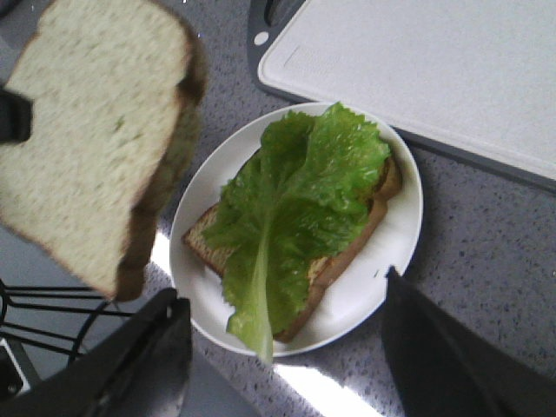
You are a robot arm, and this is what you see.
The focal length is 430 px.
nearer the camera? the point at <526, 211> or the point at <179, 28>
point at <179, 28>
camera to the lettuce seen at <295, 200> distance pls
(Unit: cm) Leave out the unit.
25.3
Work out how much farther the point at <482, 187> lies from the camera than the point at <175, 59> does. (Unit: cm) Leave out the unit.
7.0
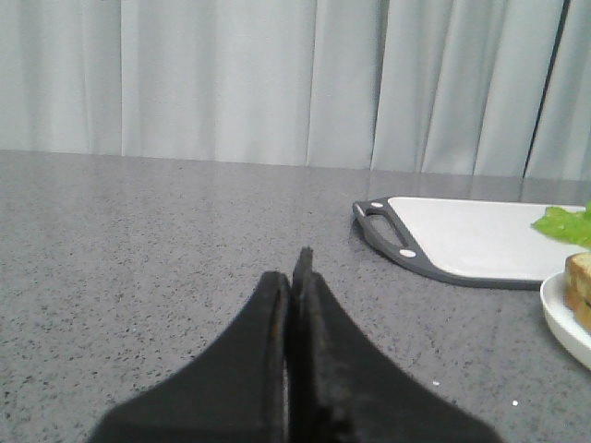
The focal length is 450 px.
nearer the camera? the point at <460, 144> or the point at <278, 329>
point at <278, 329>
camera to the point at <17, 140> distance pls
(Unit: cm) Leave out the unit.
75.7
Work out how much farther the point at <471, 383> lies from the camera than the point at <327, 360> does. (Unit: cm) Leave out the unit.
19.4
